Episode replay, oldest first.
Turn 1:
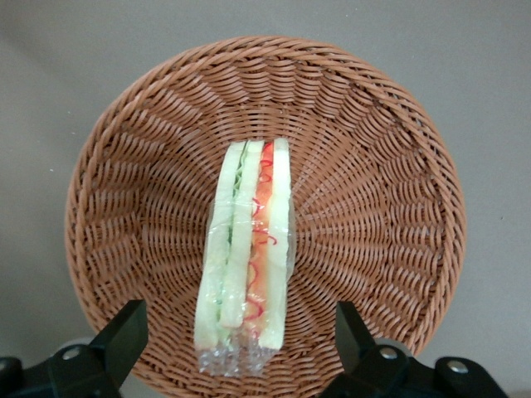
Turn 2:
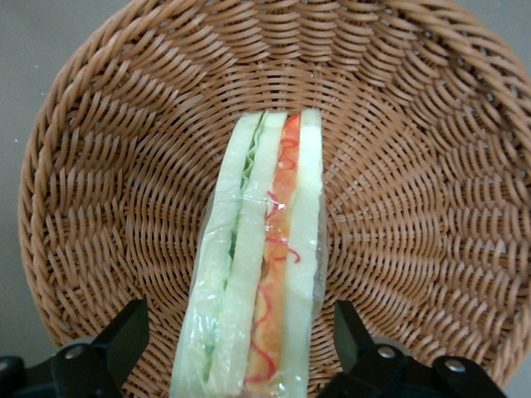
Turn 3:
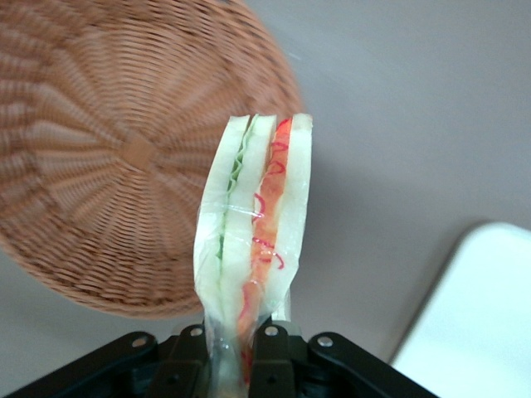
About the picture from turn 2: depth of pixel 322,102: 199 mm
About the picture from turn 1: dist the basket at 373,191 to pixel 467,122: 104 mm
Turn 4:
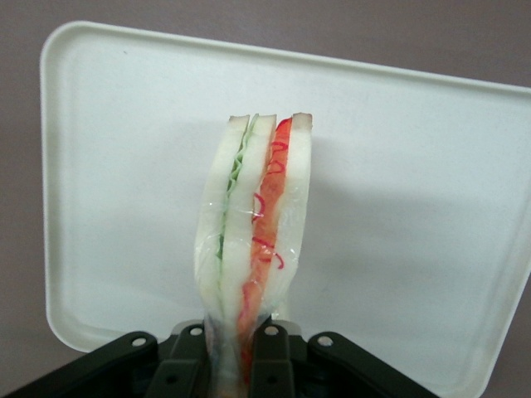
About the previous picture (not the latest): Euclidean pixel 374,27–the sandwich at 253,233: 227 mm
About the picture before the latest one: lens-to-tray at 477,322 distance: 335 mm
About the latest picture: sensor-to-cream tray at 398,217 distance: 248 mm
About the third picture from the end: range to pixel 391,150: 199 mm
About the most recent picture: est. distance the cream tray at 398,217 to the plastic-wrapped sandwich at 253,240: 158 mm
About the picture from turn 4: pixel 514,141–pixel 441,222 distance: 75 mm
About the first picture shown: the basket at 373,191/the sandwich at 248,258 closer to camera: the sandwich
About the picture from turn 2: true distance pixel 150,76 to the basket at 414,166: 165 mm
